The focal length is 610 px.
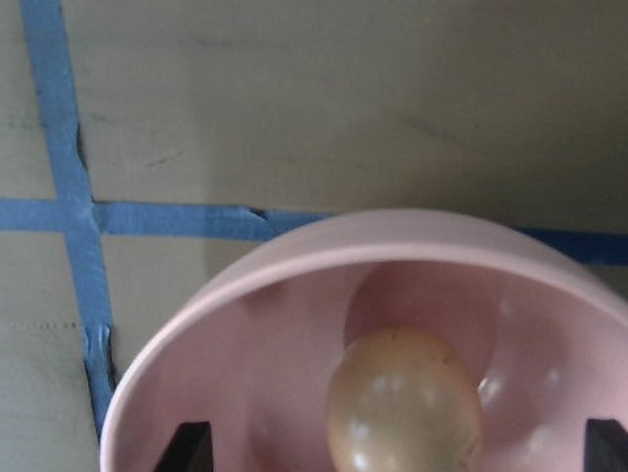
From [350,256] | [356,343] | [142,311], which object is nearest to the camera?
[350,256]

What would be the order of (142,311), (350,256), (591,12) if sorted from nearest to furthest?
(350,256)
(591,12)
(142,311)

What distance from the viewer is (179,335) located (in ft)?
0.424

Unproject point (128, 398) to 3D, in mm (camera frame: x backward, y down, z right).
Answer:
(-128, 33, -38)

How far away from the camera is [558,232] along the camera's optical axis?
6.38 inches

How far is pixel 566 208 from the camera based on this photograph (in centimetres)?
15.8

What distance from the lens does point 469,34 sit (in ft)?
0.459

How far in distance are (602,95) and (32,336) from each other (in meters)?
0.178

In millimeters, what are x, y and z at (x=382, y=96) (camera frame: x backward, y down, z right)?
(-148, -34, 17)

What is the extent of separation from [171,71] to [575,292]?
0.347ft

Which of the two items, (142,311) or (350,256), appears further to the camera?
(142,311)

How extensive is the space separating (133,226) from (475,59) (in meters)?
0.101

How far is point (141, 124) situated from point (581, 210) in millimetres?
117

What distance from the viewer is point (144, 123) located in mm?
158

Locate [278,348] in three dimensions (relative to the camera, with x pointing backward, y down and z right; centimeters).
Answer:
(-17.5, 3.2, -1.0)

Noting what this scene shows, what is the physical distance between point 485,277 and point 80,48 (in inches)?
4.64

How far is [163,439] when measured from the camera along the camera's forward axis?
153mm

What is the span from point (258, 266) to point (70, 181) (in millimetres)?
81

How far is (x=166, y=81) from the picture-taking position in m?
0.152

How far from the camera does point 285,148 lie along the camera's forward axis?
15.7cm

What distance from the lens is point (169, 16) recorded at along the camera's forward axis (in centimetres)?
14.5

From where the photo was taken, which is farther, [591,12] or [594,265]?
[594,265]

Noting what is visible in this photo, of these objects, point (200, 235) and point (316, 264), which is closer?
point (316, 264)
